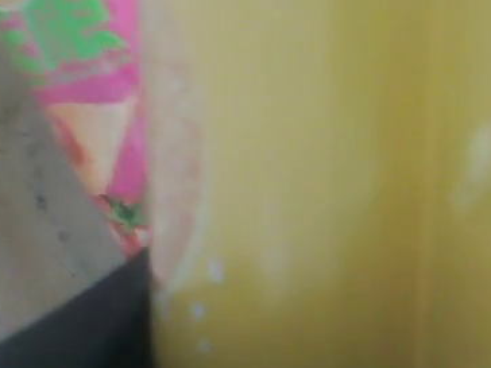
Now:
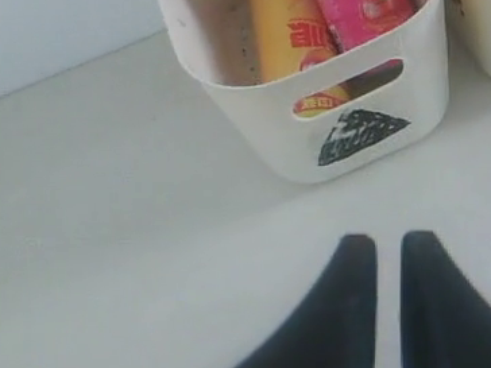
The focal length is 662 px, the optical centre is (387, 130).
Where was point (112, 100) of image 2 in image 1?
out of view
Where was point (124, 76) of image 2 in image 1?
out of view
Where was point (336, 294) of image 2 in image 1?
on the gripper
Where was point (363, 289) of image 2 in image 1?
on the gripper
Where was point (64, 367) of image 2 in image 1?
out of view
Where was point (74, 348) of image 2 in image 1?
out of view
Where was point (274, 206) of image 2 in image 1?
out of view
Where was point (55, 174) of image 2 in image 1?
out of view
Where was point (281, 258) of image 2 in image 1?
out of view
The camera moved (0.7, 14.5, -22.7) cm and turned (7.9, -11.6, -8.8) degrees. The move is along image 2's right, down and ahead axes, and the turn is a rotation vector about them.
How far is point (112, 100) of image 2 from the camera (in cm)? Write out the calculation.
Match in image 1: out of view, so can't triangulate
Depth by eye ≈ 62.0 cm
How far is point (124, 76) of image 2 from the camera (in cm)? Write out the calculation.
Match in image 1: out of view, so can't triangulate
Depth by eye ≈ 63.4 cm
